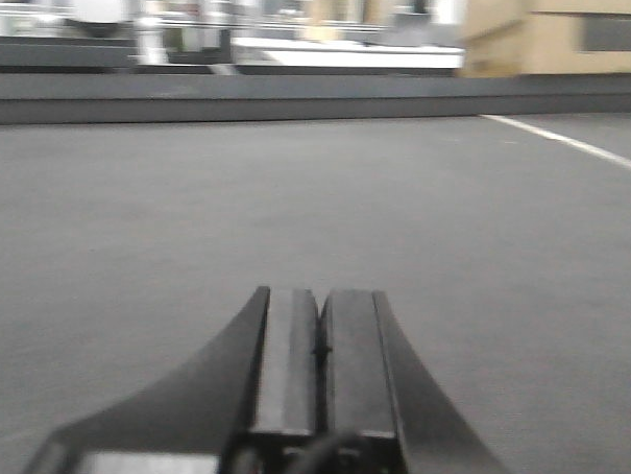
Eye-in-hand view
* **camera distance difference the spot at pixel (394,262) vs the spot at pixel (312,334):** 38.2 cm
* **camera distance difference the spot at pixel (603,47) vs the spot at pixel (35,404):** 87.7 cm
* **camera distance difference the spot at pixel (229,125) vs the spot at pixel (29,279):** 40.0 cm
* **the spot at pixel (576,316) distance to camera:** 41.1 cm
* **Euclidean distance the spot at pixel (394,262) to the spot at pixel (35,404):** 30.8 cm
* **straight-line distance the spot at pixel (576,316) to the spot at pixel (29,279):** 44.1 cm
